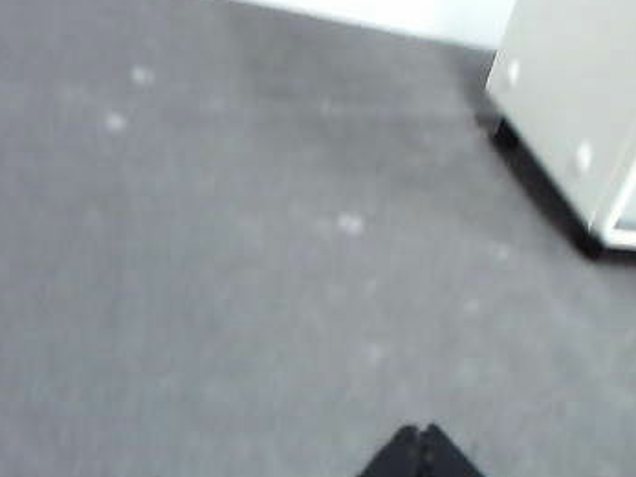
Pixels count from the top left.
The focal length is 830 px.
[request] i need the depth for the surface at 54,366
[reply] 32.9 centimeters
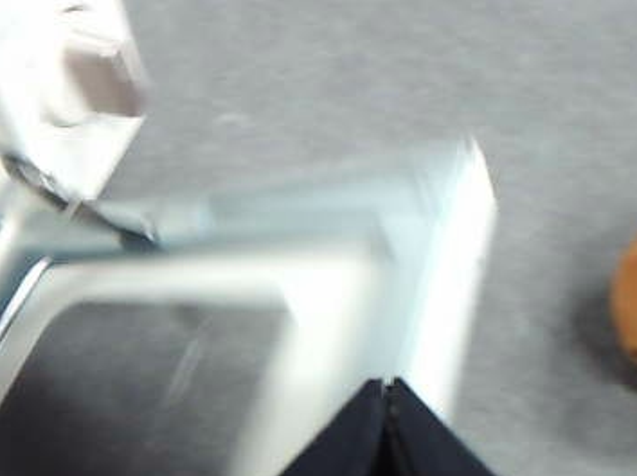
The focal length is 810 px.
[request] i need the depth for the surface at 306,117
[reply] 35.4 centimeters
